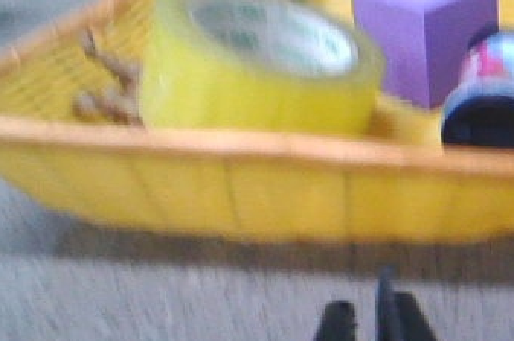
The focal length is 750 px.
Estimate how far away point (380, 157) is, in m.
0.26
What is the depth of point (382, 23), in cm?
42.3
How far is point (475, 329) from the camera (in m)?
0.27
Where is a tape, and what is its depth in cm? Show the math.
Location: (238, 58)
Edges: (145, 56), (383, 64)
Size in pixels = √((383 - 145)² + (64 - 56)²) = 238 px
Real size ≈ 10.9 cm
Distance from the camera = focal length × real size / size in pixels = 750 × 10.9 / 238 = 34.3 cm
